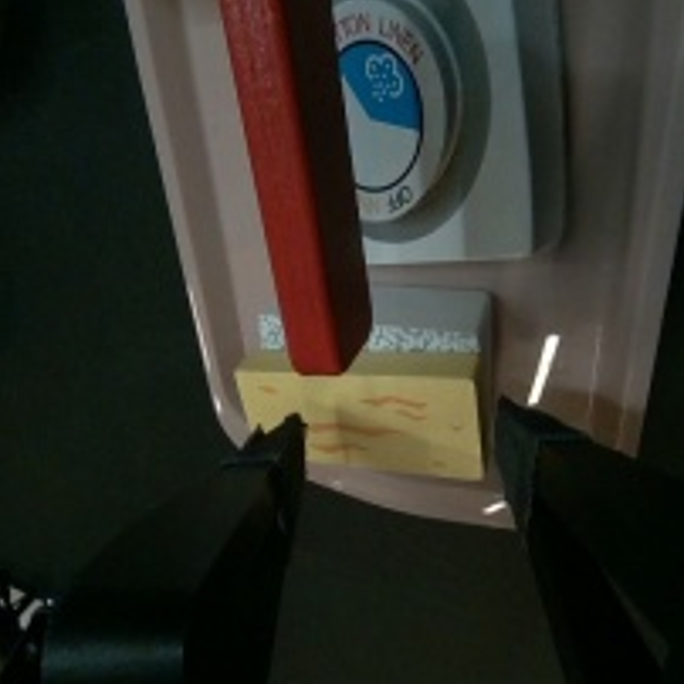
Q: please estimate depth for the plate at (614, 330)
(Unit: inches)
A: Close to 5.8 in.
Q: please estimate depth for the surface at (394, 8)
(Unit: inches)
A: Close to 4.3 in.
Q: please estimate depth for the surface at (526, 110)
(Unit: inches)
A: Close to 4.6 in.
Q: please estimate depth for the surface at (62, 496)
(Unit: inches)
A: Close to 13.3 in.
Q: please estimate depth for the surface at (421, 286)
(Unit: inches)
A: Close to 6.7 in.
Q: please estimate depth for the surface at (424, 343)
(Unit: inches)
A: Close to 6.0 in.
